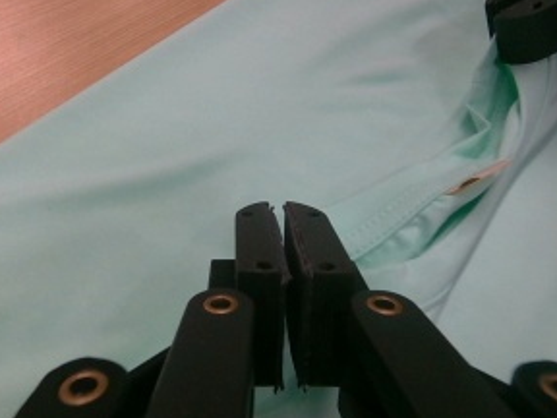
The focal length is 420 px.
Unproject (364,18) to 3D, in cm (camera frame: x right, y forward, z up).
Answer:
(4.2, 21.1, 9.4)

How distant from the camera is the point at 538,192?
0.516 feet

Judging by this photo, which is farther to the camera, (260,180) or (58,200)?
(260,180)

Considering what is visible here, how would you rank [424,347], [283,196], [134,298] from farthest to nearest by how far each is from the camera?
[283,196] → [134,298] → [424,347]

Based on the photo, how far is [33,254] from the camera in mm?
109

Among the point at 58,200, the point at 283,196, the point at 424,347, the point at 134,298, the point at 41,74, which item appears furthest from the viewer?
the point at 41,74

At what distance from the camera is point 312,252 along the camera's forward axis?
8.3 centimetres

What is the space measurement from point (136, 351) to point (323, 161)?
0.323 feet

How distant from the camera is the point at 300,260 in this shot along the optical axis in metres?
0.083

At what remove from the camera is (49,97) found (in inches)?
6.55

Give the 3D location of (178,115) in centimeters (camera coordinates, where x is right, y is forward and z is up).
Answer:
(-4.0, 16.6, 3.8)

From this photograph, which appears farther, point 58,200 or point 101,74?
point 101,74

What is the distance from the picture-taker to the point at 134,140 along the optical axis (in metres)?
0.157

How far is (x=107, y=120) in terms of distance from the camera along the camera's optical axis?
160 millimetres

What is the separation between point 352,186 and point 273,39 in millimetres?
89

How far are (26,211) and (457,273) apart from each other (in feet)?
0.425

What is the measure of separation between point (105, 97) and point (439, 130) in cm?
13.7

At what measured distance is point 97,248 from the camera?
0.116 meters

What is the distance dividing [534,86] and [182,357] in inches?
7.09

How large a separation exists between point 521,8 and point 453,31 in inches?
2.95

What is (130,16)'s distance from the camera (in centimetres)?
19.9

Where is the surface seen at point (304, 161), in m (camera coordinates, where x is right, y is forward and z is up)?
(0.009, 0.161, 0.018)

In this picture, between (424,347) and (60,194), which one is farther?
(60,194)
